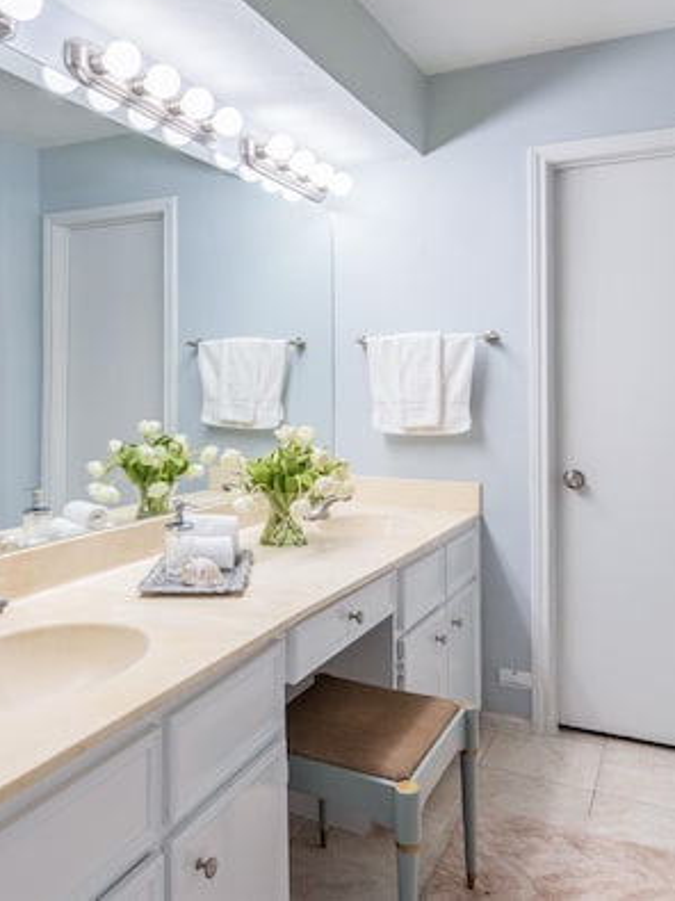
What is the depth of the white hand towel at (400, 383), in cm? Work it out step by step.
Endpoints: (405, 332), (405, 435)
True size ≈ 35.6 cm
Apparent size = 435 - 332 = 103 px
Focal length ≈ 730 px
Depth = focal length * true size / apparent size = 730 * 35.6 / 103 = 252.3 cm
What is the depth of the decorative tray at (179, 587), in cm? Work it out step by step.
Endpoints: (138, 583), (251, 571)
True size ≈ 23.8 cm
Apparent size = sqrt((251 - 138)^2 + (583 - 571)^2) = 114 px
Depth = focal length * true size / apparent size = 730 * 23.8 / 114 = 152.4 cm
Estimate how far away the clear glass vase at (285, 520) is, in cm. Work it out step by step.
Endpoints: (283, 493), (282, 547)
True size ≈ 15.2 cm
Apparent size = sqrt((283 - 282)^2 + (547 - 493)^2) = 54 px
Depth = focal length * true size / apparent size = 730 * 15.2 / 54 = 205.5 cm
